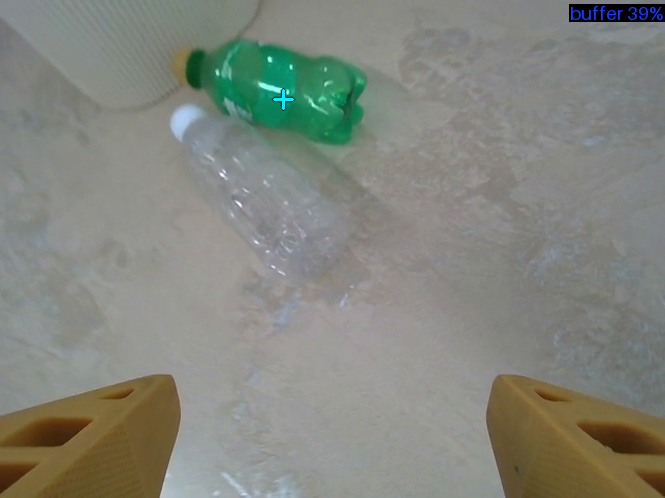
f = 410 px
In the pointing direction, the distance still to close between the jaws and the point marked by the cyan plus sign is 24.8cm.
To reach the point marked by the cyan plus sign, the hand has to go left.
